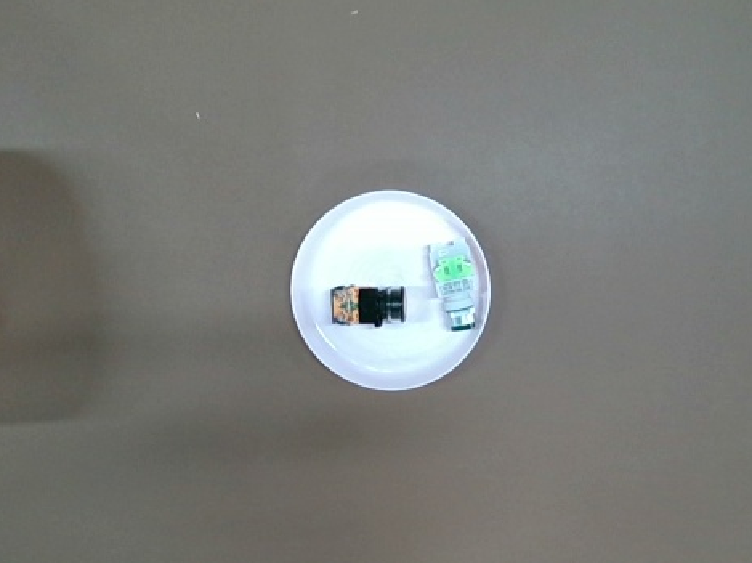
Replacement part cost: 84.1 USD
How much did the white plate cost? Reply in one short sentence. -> I can't tell the plate's cost from the photo.
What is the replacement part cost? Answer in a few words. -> 84.1 USD
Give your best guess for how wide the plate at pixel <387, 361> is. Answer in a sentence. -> The plate at pixel <387, 361> is roughly 18.4 cm across.
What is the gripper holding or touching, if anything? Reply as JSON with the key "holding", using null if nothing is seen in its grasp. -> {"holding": null}
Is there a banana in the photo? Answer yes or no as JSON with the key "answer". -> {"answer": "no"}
